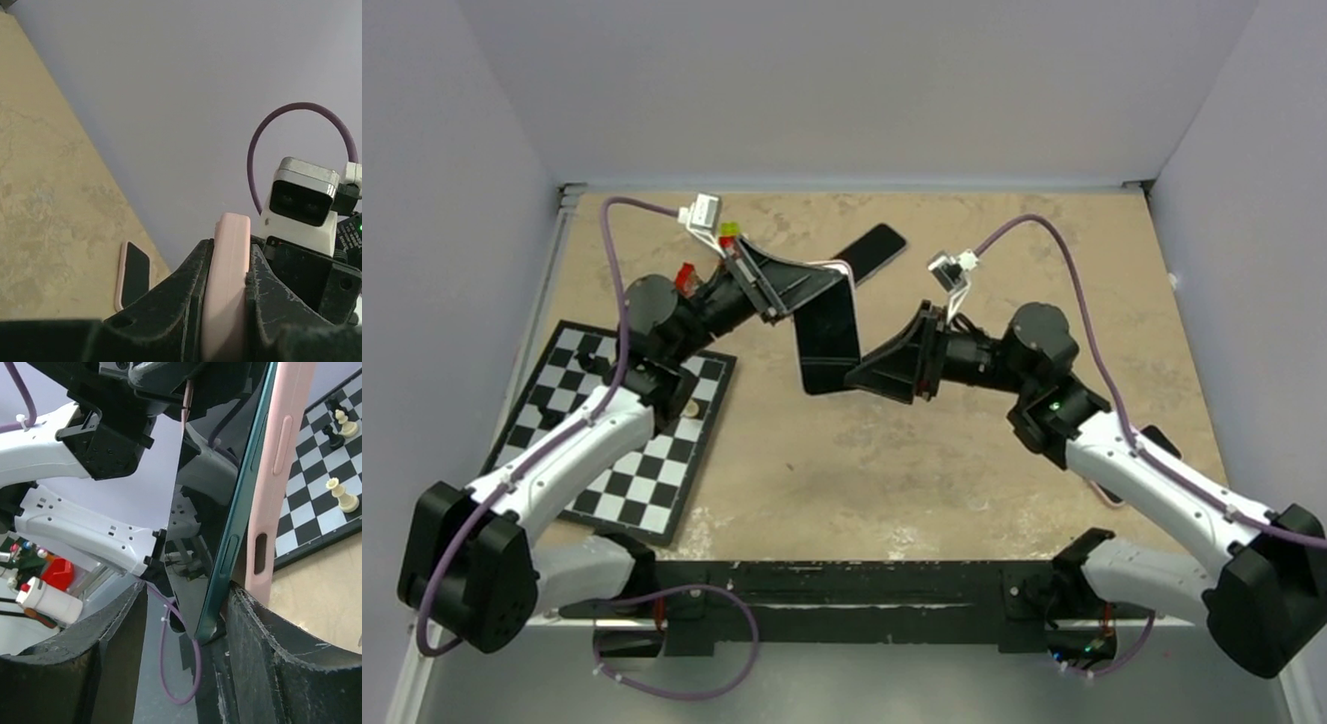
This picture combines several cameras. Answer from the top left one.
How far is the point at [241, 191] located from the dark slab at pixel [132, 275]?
277 mm
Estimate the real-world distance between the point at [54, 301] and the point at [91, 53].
513 mm
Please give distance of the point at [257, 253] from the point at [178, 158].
675 mm
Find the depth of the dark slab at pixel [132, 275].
682 mm
